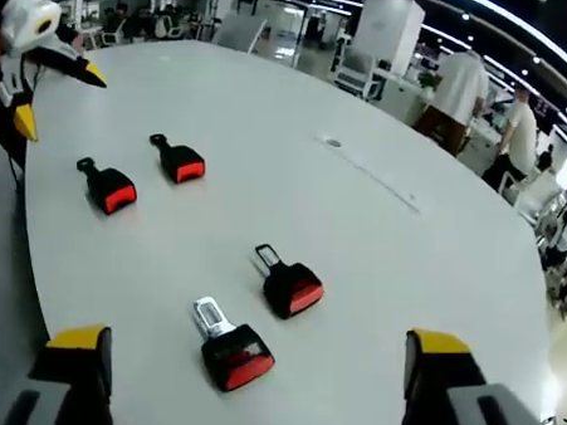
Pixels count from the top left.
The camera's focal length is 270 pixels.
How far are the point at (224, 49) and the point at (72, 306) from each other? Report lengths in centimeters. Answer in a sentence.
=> The point at (224, 49) and the point at (72, 306) are 157.2cm apart.
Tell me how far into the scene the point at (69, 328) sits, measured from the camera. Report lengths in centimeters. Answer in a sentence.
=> The point at (69, 328) appears at a camera distance of 16.4cm.
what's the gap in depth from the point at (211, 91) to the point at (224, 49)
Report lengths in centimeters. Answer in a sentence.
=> From the viewpoint, the point at (224, 49) is farther than the point at (211, 91) by approximately 66.0cm.
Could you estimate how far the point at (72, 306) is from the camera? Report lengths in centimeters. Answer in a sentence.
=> The point at (72, 306) sits 18.0cm from the camera.
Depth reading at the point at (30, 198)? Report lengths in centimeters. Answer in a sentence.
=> The camera depth at the point at (30, 198) is 24.7cm.
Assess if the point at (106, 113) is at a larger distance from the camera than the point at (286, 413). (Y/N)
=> Y
